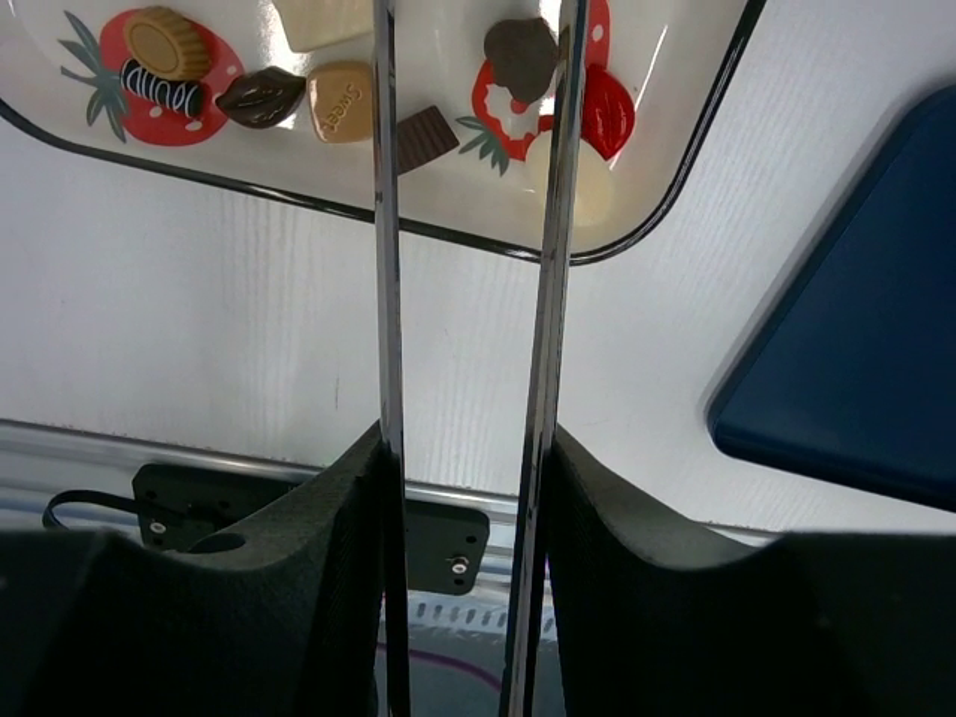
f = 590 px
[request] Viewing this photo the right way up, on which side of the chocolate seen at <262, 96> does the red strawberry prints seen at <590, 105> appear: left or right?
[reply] right
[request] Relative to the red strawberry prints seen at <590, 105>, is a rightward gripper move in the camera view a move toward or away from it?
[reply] toward
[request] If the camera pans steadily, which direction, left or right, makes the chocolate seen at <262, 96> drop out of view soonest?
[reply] right
